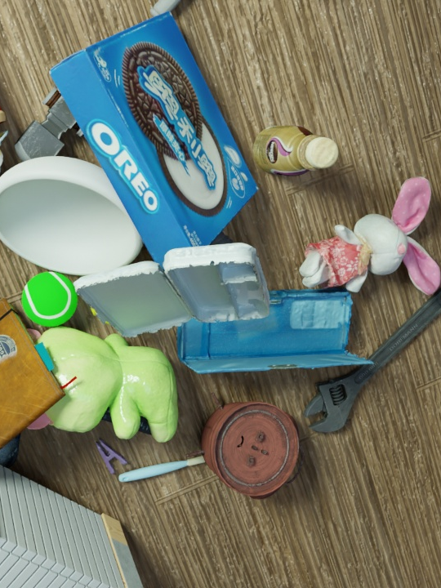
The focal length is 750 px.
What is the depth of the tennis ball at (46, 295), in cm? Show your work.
Endpoints: (20, 299), (78, 299)
Physical span ≈ 6.9 cm
Span in the image = 78 - 20 = 58 px
Depth = focal length · physical span / span in the image = 750 · 6.9 / 58 = 89.2 cm
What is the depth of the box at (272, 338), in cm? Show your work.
Endpoints: (176, 334), (350, 324)
Physical span ≈ 21.9 cm
Span in the image = √((350 - 176)² + (334 - 324)²) = 174 px
Depth = focal length · physical span / span in the image = 750 · 21.9 / 174 = 94.4 cm
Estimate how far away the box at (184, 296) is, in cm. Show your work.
Endpoints: (78, 294), (262, 268)
Physical span ≈ 20.2 cm
Span in the image = √((262 - 78)² + (294 - 268)²) = 186 px
Depth = focal length · physical span / span in the image = 750 · 20.2 / 186 = 81.5 cm
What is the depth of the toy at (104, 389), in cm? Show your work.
Endpoints: (30, 426), (177, 425)
Physical span ≈ 17.4 cm
Span in the image = √((177 - 30)² + (426 - 425)²) = 147 px
Depth = focal length · physical span / span in the image = 750 · 17.4 / 147 = 88.8 cm
